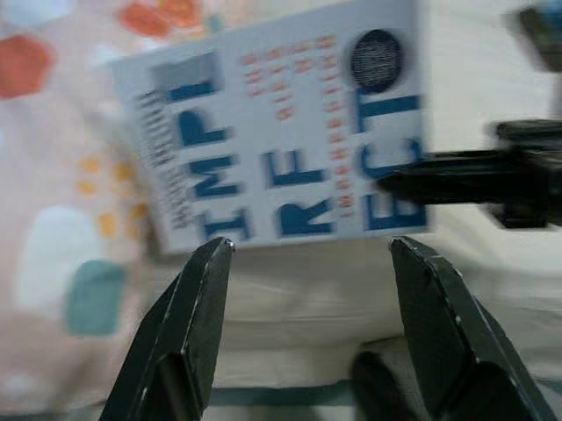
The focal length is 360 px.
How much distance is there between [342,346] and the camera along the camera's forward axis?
412 mm

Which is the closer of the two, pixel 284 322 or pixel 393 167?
pixel 393 167

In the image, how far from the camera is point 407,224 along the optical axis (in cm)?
24.0

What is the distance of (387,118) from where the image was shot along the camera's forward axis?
219mm

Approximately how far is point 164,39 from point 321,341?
1.220 ft

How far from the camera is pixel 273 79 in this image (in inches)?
8.79

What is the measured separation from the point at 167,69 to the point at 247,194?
9.8 centimetres

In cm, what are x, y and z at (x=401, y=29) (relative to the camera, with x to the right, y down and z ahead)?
(6.6, -10.2, 20.2)

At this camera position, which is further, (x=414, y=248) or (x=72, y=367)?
(x=72, y=367)

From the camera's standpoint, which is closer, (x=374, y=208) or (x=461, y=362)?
(x=461, y=362)

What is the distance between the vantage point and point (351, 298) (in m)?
0.34

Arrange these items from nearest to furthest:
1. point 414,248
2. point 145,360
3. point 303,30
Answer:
point 145,360 → point 414,248 → point 303,30

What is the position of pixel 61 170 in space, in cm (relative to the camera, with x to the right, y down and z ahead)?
(-15.2, -2.7, 24.5)

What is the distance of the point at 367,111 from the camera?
0.22 m

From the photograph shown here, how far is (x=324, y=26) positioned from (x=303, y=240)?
0.455ft

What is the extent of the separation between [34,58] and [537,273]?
0.47 metres

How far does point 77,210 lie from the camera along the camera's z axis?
0.24 meters

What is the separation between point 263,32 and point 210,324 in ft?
0.61

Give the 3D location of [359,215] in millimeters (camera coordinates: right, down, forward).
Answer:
(51, 4, 243)

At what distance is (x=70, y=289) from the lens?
22.3 cm

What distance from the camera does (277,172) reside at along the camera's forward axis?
24.4 centimetres

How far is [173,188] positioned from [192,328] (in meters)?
0.21

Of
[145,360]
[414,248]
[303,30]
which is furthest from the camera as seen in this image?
[303,30]
